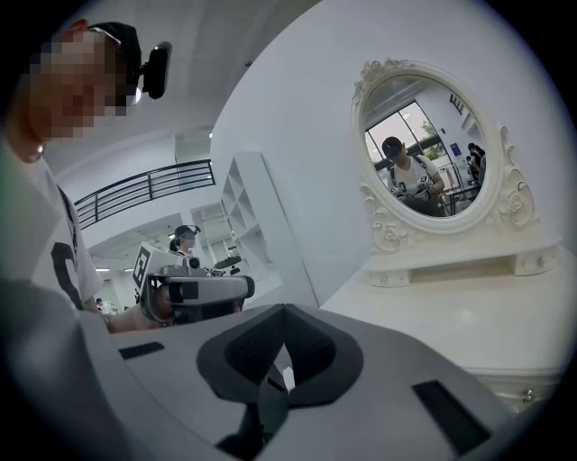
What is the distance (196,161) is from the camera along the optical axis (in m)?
2.709

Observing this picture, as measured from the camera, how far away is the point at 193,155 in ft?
9.494

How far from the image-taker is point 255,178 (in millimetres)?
1053

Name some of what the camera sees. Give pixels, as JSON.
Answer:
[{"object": "mirror", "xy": [424, 149]}]

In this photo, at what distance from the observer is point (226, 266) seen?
199.7 centimetres

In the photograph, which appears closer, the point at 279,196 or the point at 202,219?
the point at 279,196

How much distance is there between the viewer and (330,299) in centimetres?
55.0

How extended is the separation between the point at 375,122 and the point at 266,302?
1.185m

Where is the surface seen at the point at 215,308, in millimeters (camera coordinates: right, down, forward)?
(-84, 86, 139)

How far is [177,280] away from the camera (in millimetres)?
122

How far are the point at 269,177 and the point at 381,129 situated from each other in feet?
2.936

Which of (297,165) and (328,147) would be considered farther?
(297,165)

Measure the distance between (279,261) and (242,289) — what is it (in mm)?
905

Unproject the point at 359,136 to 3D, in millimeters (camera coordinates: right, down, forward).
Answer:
(302, -413, 452)

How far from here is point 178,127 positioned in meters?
2.498

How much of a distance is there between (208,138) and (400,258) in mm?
4772

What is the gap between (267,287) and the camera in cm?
101.9

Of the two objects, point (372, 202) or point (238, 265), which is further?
point (238, 265)
